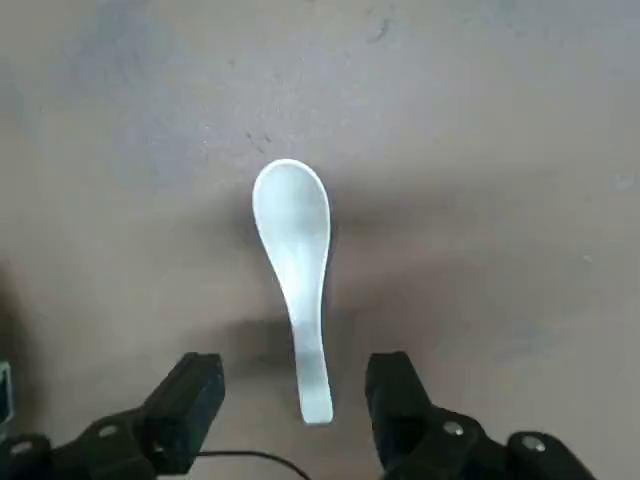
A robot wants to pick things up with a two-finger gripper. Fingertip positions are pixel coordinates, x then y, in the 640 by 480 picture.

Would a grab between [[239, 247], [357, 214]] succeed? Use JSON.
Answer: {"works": true}

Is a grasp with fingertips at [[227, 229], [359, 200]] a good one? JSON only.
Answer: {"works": true}

